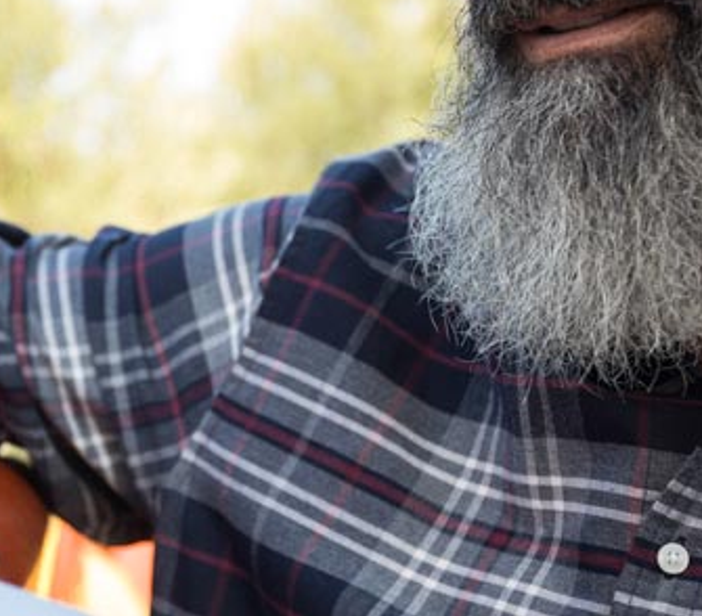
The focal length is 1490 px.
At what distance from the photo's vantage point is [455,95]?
4.51 ft

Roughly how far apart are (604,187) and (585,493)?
0.83 ft

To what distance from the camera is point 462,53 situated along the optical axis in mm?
1366

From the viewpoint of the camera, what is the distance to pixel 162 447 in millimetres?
1371

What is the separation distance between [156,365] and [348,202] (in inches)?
9.4

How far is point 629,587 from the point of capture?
1069 millimetres

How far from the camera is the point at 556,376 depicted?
1234 mm

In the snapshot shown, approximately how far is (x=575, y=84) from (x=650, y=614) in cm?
43

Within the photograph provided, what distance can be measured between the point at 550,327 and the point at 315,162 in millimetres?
23285

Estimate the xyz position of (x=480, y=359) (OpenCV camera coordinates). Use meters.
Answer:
(0.11, 0.04, 1.30)

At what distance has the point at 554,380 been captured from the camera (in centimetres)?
123

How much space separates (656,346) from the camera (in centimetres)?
118

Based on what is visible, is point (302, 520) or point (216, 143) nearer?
point (302, 520)

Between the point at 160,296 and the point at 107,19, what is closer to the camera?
the point at 160,296

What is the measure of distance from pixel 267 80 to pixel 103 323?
985 inches

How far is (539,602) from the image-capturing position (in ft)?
3.67

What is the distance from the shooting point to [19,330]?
140 centimetres

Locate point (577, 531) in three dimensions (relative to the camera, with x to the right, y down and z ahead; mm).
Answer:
(172, 170, 1145)

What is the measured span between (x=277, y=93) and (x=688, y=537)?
25.0 metres

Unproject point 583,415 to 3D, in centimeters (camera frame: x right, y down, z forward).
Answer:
(18, 9, 120)

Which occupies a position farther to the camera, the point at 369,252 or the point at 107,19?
the point at 107,19
